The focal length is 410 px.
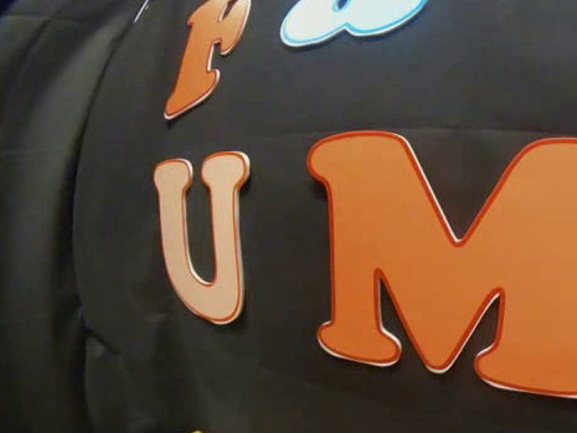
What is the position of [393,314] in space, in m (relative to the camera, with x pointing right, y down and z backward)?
(0.113, 0.121, -0.408)

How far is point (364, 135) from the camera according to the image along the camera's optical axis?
16.49 inches

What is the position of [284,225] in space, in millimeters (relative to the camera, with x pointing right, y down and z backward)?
(-5, 12, -505)

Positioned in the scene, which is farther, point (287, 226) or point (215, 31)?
point (215, 31)

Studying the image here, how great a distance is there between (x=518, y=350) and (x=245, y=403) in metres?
0.53

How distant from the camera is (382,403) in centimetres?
44.5

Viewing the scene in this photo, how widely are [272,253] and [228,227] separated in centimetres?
9.6

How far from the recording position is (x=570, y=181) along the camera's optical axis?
0.914 ft

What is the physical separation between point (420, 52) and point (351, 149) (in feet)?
0.46

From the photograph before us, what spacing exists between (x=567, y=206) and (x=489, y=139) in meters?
0.10

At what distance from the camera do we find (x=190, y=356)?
2.490ft

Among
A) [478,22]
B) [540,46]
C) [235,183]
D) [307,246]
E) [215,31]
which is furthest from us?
[215,31]

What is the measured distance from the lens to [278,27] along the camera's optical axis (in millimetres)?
526

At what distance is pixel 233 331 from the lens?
0.62m

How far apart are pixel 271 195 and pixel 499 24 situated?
0.35 meters

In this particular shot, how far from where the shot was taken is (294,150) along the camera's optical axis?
0.49m

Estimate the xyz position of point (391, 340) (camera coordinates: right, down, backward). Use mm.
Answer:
(111, 158, -414)

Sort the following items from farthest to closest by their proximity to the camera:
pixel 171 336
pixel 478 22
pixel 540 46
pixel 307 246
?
pixel 171 336 > pixel 307 246 > pixel 478 22 > pixel 540 46

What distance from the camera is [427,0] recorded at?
1.235 feet

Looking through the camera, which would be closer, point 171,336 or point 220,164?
point 220,164

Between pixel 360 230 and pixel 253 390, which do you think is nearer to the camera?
pixel 360 230

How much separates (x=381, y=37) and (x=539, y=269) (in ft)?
1.12

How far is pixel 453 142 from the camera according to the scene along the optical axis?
0.35m
